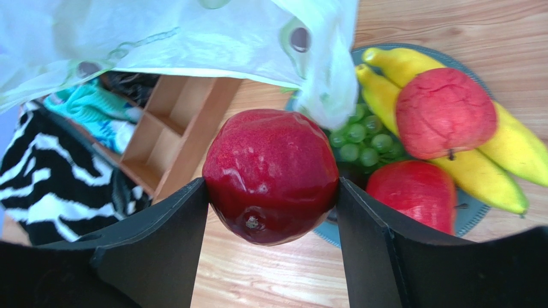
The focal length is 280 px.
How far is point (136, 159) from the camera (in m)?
0.416
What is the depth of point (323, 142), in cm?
13.9
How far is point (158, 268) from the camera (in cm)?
8.4
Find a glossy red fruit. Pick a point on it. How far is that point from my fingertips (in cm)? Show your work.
Where the fingertips would meet: pixel (269, 184), depth ≈ 14.9 cm
Glossy red fruit: pixel (270, 160), depth ≈ 12.4 cm
Ahead = object depth − fingertip depth = 12.4 − 14.9 = -2.5 cm
Right of the fingertips ≈ 0.1 cm
Down from the fingertips ≈ -1.4 cm
Total distance = √(ahead² + right² + down²) = √((-2.5)² + 0.1² + (-1.4)²) = 2.9 cm
